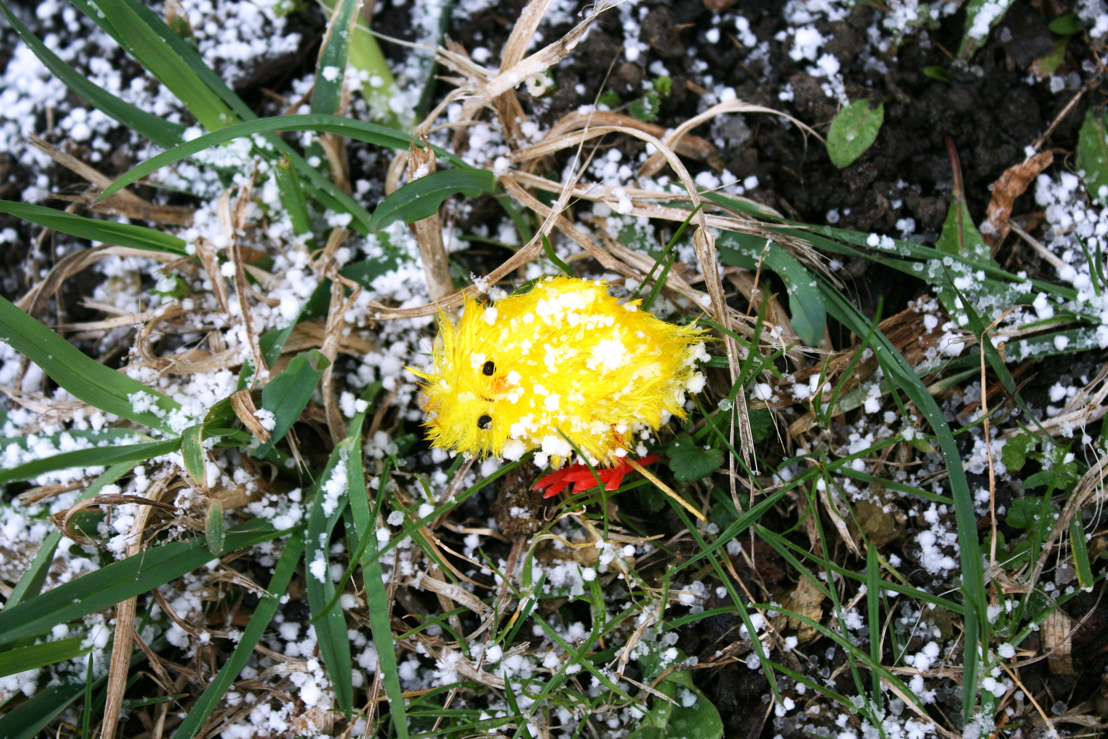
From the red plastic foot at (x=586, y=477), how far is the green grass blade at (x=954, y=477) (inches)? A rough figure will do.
3 inches

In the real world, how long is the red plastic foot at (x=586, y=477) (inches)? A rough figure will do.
1 inch

